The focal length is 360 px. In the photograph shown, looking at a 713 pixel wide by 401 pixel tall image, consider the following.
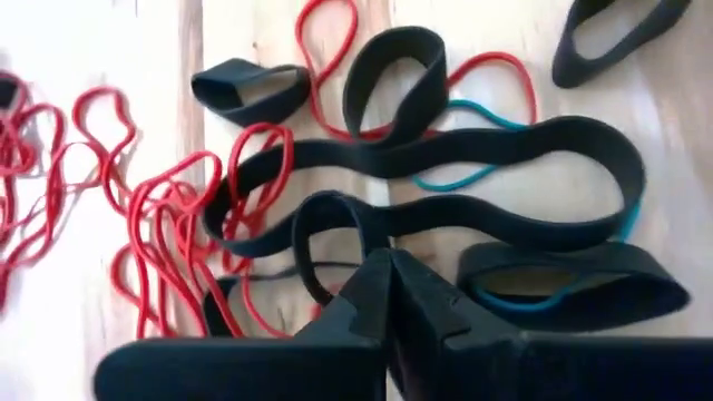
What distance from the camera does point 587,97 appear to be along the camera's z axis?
0.421 feet

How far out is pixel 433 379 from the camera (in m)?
0.06

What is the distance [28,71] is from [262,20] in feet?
0.55

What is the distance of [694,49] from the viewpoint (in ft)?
0.40

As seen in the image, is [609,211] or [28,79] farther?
[28,79]

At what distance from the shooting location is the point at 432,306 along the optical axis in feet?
0.23

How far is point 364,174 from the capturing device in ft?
0.48

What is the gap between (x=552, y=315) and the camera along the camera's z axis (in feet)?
0.37

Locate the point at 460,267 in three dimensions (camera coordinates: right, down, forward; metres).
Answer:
(0.035, 0.022, 0.124)

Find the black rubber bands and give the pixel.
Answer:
(447, 183)

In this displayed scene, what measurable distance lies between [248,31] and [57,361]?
0.20 meters

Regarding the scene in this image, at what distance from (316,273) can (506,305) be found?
0.07 m

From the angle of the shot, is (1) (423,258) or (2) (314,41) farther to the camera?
(2) (314,41)

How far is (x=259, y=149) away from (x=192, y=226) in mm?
47

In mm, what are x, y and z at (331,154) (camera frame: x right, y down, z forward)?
(-11, -20, 148)

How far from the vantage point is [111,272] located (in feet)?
0.59

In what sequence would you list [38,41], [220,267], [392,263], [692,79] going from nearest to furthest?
[392,263] < [692,79] < [220,267] < [38,41]

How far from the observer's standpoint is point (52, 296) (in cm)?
19.1
